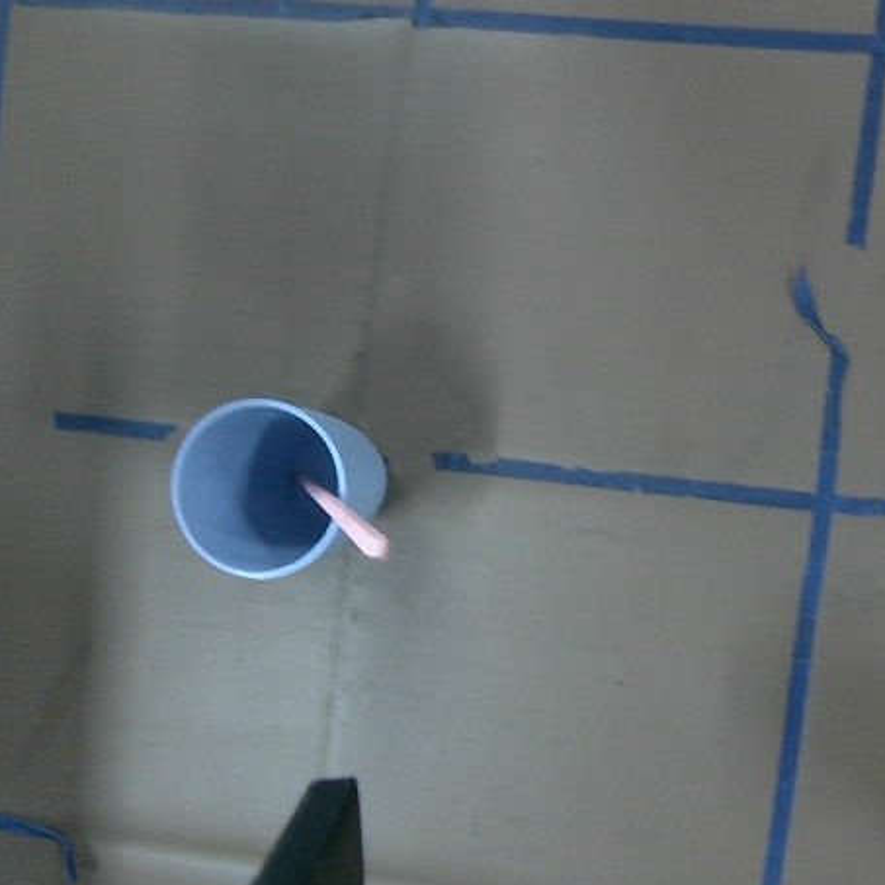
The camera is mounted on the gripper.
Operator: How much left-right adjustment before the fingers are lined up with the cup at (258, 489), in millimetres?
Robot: 169 left
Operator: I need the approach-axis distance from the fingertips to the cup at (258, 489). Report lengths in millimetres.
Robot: 303
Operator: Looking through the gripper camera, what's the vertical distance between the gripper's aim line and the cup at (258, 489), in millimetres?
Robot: 20 up
